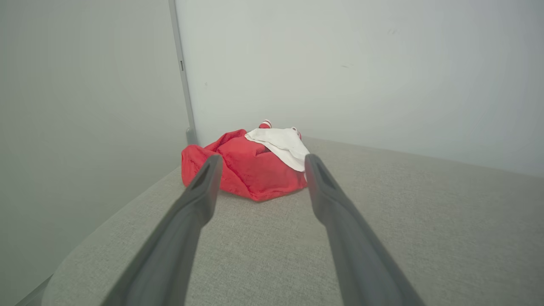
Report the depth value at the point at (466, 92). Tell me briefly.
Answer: The distance between the lens and the point at (466, 92) is 0.524m.
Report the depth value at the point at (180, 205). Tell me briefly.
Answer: The distance between the lens and the point at (180, 205) is 0.075m.
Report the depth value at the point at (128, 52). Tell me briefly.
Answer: The distance between the lens and the point at (128, 52) is 0.627m.
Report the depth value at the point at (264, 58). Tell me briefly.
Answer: The distance between the lens and the point at (264, 58) is 0.704m.
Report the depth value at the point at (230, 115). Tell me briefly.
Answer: The distance between the lens and the point at (230, 115) is 0.862m.
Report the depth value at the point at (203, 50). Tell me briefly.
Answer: The distance between the lens and the point at (203, 50) is 0.781m.
